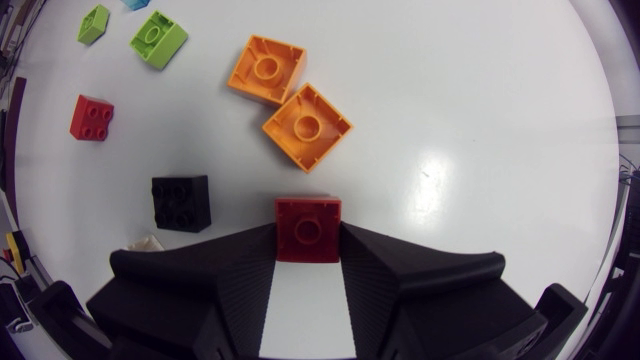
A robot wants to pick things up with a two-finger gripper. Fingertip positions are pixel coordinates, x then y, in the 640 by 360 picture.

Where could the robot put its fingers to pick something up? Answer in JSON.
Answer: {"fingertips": [[180, 165], [186, 233]]}

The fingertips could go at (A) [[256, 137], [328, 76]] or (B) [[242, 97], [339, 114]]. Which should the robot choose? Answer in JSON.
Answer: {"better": "A", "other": "too_narrow"}

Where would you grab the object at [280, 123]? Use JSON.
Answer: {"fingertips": [[249, 135], [330, 76]]}

